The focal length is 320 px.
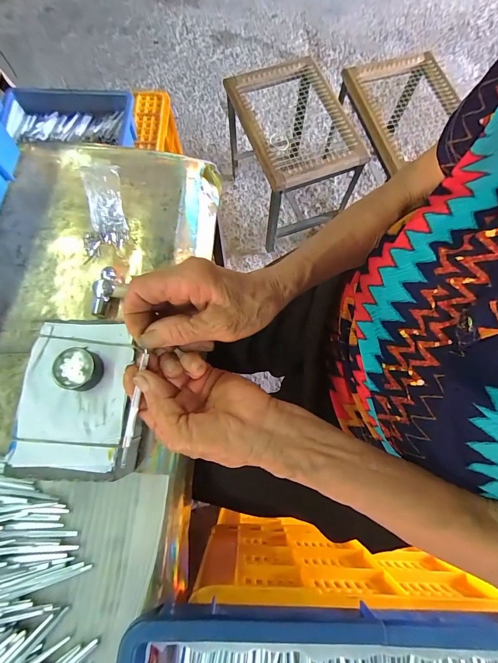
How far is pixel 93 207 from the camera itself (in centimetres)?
42.4

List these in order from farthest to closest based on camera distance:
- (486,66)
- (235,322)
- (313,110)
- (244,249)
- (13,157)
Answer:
(486,66), (313,110), (244,249), (13,157), (235,322)

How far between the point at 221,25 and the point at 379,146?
1254mm

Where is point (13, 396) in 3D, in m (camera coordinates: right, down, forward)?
(-0.265, 0.074, 0.367)

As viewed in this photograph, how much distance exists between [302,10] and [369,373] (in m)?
1.870

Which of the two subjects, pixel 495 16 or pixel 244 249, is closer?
pixel 244 249

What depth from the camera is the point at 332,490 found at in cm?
21.8

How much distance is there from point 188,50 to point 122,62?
0.956 ft

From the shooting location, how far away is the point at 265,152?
760 millimetres

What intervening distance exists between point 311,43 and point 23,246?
1596mm

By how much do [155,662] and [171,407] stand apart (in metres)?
0.265

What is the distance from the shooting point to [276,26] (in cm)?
145.1

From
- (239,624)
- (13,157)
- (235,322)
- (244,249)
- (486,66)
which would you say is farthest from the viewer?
(486,66)

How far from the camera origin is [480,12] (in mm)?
1472

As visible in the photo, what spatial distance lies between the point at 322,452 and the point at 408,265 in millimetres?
158

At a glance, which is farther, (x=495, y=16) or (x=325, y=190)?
(x=495, y=16)

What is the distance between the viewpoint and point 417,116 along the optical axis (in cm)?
120.8

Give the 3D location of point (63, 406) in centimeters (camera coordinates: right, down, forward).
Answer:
(-17.2, 7.0, 30.3)

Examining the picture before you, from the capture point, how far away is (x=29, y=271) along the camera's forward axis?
414 mm

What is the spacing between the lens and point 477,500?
8.98 inches

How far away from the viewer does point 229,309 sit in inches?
8.66

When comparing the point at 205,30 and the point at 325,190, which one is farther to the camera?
the point at 205,30

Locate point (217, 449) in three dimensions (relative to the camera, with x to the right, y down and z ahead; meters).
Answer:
(-0.020, 0.075, 0.206)
